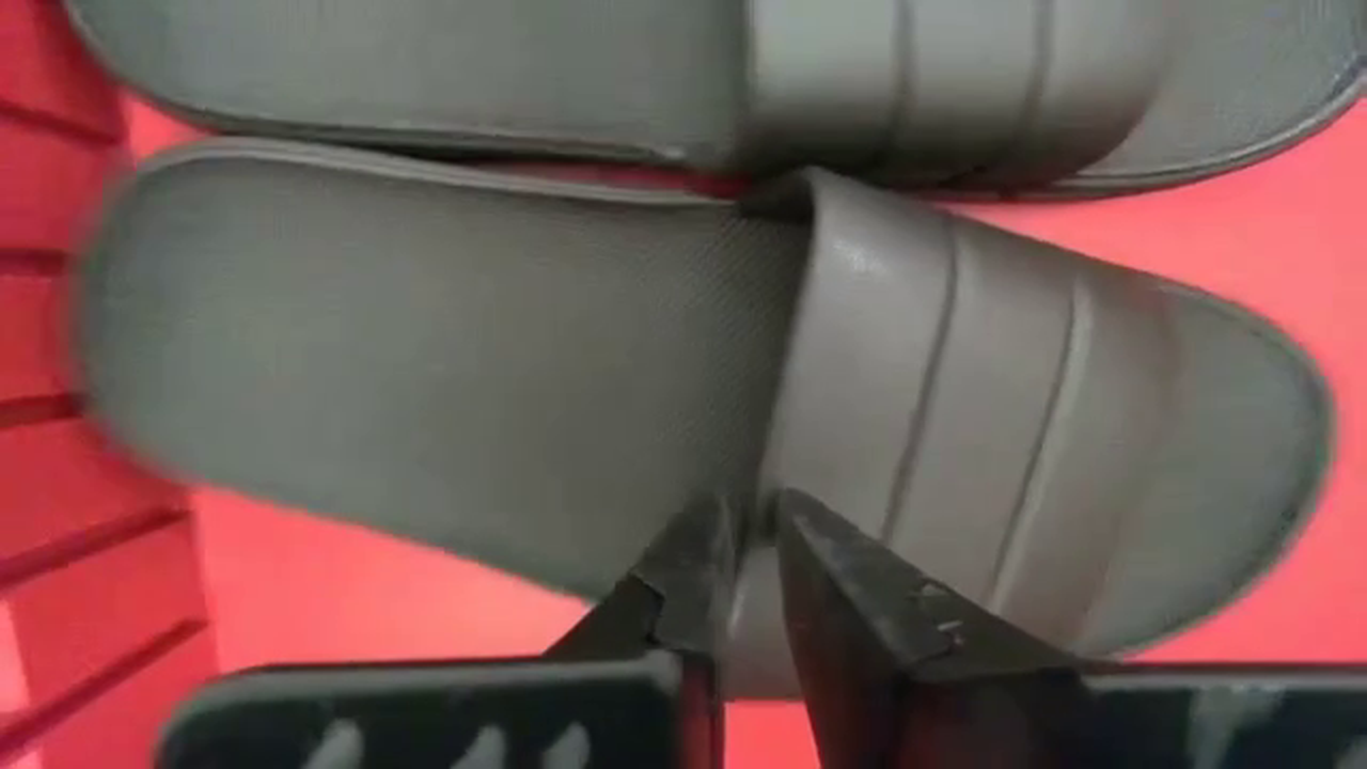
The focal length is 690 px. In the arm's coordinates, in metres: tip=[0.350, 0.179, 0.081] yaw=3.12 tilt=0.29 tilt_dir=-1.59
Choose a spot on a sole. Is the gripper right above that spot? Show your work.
Sole: at (752, 560)
Going straight down, the gripper lands at: (734, 462)
Offset right in the picture ~ 0.000 m
Offset up in the picture ~ -0.010 m
Picture right, in the arm's axes = (cos(yaw), sin(yaw)) = (cos(3.12), sin(3.12)) = (-1.000, 0.022)
Picture up, in the arm's axes = (-sin(yaw), cos(yaw)) = (-0.022, -1.000)
Move = offset right * picture right + offset up * picture up = 0.000 * (-1.000, 0.022) + (-0.010) * (-0.022, -1.000) = (0.000, 0.010) m
Goal = tip + move = (0.350, 0.179) + (0.000, 0.010) = (0.350, 0.189) m
Length of the move = sqrt(0.000**2 + 0.010**2) = 0.010 m
Lined up (within 0.02 m)? 0.010 < 0.02, so yes
